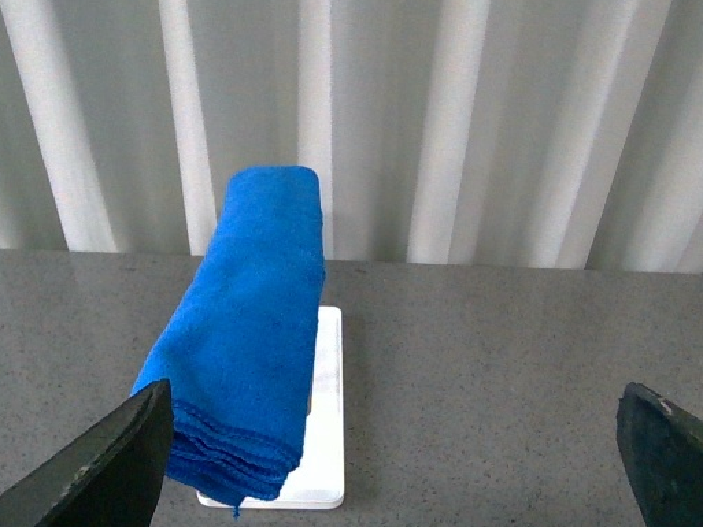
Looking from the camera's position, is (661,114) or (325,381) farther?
(661,114)

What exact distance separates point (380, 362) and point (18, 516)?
1.575 feet

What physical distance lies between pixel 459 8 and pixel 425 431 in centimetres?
41.1

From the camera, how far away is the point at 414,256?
0.719 m

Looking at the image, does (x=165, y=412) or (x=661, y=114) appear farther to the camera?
(x=661, y=114)

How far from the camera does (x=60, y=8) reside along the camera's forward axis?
0.547 metres

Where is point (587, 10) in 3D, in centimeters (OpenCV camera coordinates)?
(24.4, -26.3, 58.0)

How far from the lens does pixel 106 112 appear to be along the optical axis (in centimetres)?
61.6

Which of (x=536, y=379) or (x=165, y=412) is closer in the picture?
(x=165, y=412)

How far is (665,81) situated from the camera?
0.634 meters

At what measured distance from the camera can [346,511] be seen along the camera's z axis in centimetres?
38.4

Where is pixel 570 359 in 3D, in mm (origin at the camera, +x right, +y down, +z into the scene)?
(223, 98, 556)

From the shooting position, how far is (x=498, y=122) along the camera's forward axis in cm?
62.8

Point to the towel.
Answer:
(252,323)

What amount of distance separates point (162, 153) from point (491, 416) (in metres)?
0.474

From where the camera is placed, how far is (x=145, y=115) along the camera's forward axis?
63.3cm

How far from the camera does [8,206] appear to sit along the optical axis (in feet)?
2.241

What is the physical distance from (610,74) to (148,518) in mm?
641
